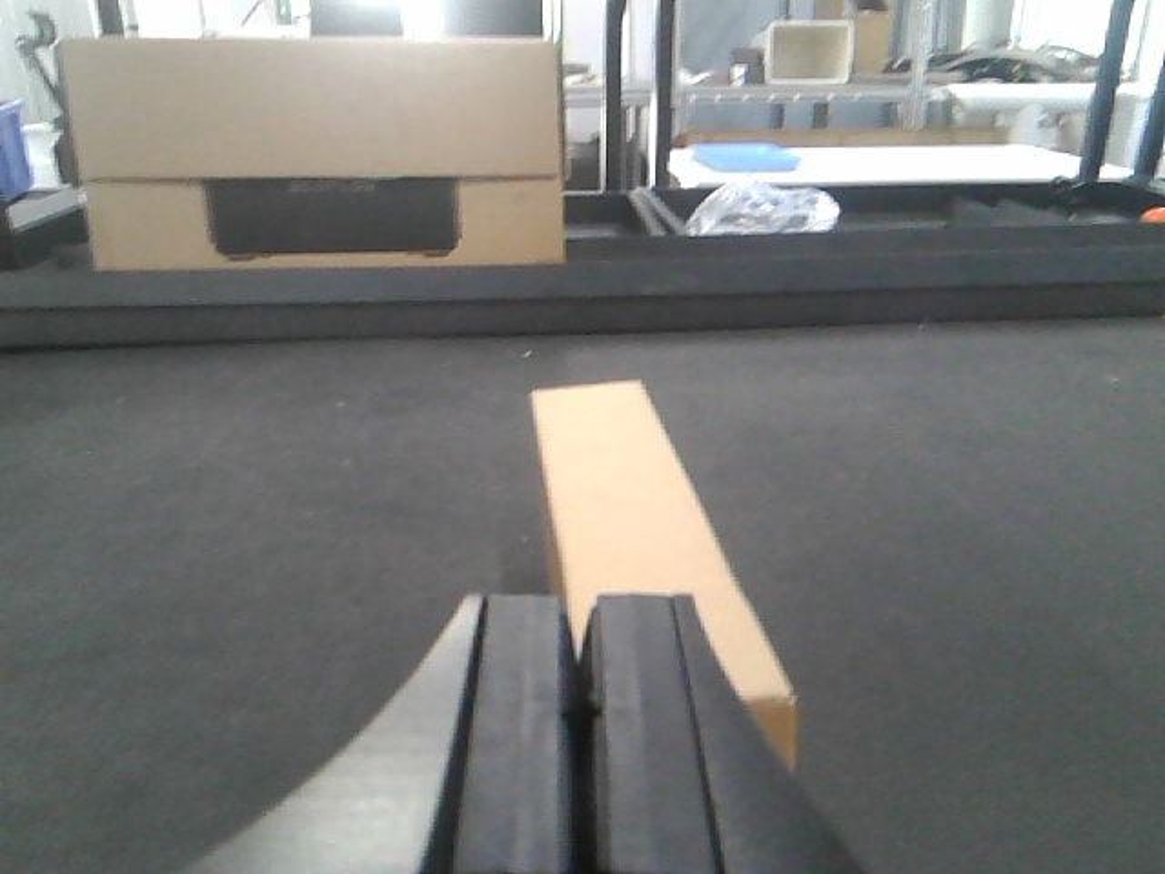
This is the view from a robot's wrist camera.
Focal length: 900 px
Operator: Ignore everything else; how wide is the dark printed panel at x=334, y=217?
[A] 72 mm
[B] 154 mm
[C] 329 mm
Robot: A
